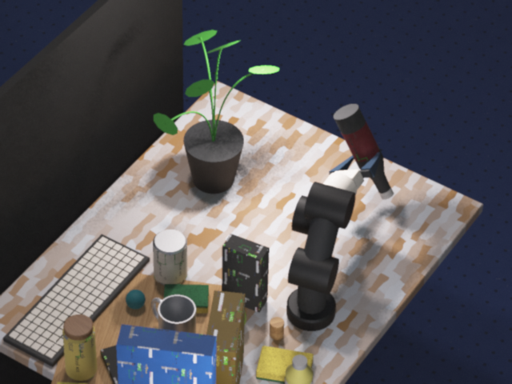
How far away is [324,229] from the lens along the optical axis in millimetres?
3916

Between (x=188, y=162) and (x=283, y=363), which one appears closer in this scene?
(x=283, y=363)

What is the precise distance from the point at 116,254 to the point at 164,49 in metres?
0.600

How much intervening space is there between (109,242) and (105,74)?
0.402 metres

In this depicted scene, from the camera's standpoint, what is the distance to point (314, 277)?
391.9cm

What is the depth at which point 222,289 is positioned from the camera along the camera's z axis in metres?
4.058

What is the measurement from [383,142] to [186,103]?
59.5 cm

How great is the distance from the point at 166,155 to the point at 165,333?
83.7 centimetres

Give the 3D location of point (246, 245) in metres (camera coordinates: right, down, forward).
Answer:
(-0.019, 0.112, 3.962)

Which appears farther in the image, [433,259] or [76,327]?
[433,259]

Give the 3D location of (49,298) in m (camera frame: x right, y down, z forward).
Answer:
(-0.444, 0.228, 4.056)

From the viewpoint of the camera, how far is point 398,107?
559.3 centimetres

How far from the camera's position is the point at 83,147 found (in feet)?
14.296

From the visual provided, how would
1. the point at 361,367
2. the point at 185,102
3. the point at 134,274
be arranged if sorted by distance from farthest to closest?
the point at 185,102, the point at 361,367, the point at 134,274

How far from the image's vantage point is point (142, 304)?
158.89 inches

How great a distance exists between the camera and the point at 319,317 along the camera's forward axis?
4.006 m

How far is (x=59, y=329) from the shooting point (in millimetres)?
3992
